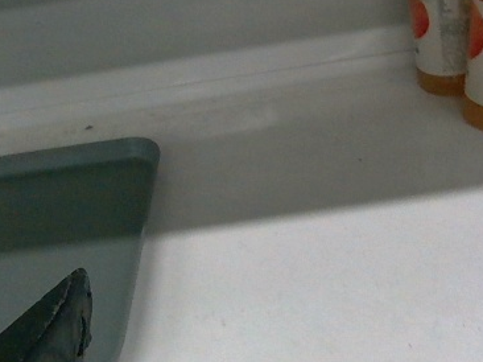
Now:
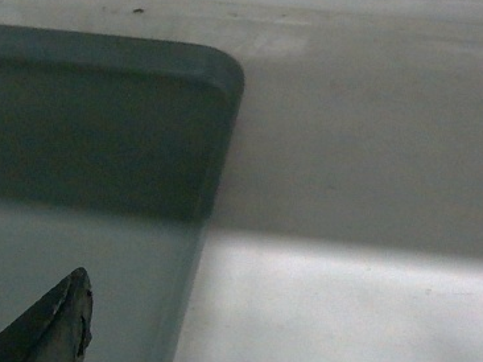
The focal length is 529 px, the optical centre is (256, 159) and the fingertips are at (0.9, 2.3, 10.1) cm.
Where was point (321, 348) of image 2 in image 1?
[230, 278]
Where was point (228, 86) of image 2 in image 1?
[151, 156]
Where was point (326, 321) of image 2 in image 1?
[230, 265]
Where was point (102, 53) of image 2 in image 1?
[66, 157]
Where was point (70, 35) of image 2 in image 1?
[44, 151]
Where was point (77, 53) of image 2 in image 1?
[50, 161]
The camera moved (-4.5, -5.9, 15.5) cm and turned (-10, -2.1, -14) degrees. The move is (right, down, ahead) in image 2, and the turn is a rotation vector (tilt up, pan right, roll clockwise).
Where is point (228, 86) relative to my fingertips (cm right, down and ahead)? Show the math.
Match in image 1: (151, 156)
Lens distortion: small
Corrected for the turn = (151, 156) rotated by (10, 2.1, 14) degrees = (184, 40)
Shift in y = 40 - 86 = -46 px
Pixels from centre = 40 - 159 = -119 px
Depth = (focal length · move down - pixels from centre · move ahead) / shift = (529 · (-5.9) - (-119) · 15.5) / (-46) = (-3121.1 - (-1844.5)) / (-46) = -1276.6 / (-46) = 27.8 cm
Right of the camera = (x - centre x) · depth / focal length = (228 - 256) · 27.8 / 529 = -1.5 cm
Down from the camera = (y - centre y) · depth / focal length = (86 - 159) · 27.8 / 529 = -3.8 cm
Offset = (right, down, depth) - fingertips = (-1.5, -3.8, 27.8) - (0.9, 2.3, 10.1) = (-2.4, -6.1, 17.7) cm
Between the fingers? no
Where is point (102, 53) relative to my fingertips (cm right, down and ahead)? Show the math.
Match in image 1: (66, 157)
Lens distortion: small
Corrected for the turn = (66, 157) rotated by (10, 2.1, 14) degrees = (101, 21)
Shift in y = 21 - 53 = -32 px
Pixels from centre = 21 - 159 = -138 px
Depth = (focal length · move down - pixels from centre · move ahead) / shift = (529 · (-5.9) - (-138) · 15.5) / (-32) = (-3121.1 - (-2139)) / (-32) = -982.1 / (-32) = 30.7 cm
Right of the camera = (x - centre x) · depth / focal length = (102 - 256) · 30.7 / 529 = -8.9 cm
Down from the camera = (y - centre y) · depth / focal length = (53 - 159) · 30.7 / 529 = -6.2 cm
Offset = (right, down, depth) - fingertips = (-8.9, -6.2, 30.7) - (0.9, 2.3, 10.1) = (-9.8, -8.5, 20.6) cm
Between the fingers? no
